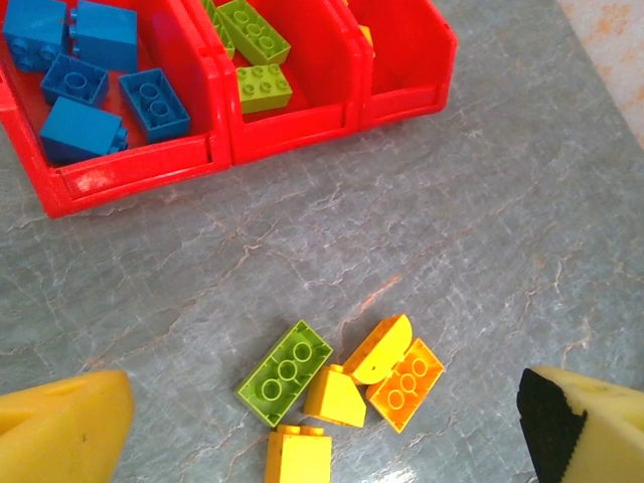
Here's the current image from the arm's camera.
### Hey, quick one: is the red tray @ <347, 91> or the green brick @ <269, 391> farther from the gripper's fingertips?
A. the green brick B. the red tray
B

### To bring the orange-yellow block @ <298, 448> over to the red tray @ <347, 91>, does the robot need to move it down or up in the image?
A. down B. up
B

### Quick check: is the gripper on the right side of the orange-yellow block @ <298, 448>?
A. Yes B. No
A

